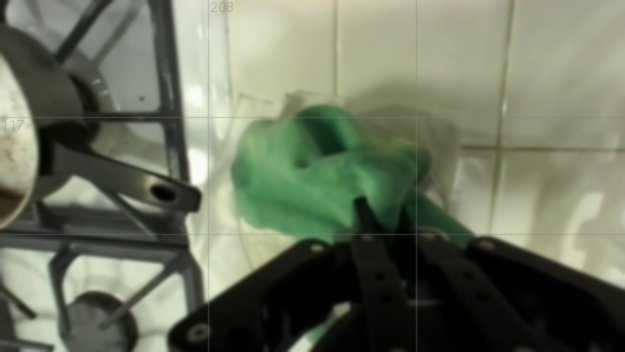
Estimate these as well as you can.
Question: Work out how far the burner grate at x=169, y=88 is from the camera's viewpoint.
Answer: 28.8 cm

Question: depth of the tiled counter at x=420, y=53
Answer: 24.6 cm

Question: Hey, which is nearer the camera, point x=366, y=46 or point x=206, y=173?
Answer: point x=366, y=46

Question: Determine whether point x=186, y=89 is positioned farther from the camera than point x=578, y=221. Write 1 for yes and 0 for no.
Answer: 1

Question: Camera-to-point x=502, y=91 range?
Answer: 24.1 cm

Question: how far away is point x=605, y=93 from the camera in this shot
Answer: 22.8 cm

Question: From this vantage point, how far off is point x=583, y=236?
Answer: 25.0 cm

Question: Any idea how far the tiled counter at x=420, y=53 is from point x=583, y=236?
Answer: 17.1 cm

